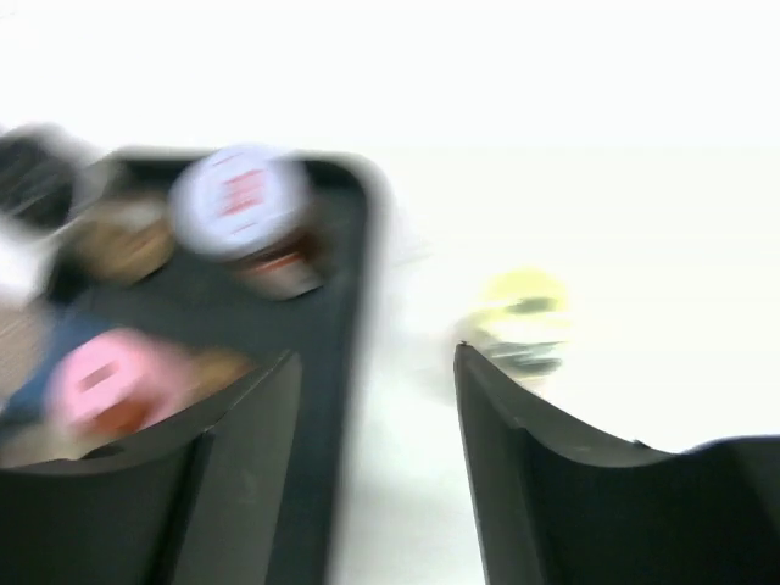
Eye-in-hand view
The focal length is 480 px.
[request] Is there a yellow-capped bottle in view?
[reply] Yep.
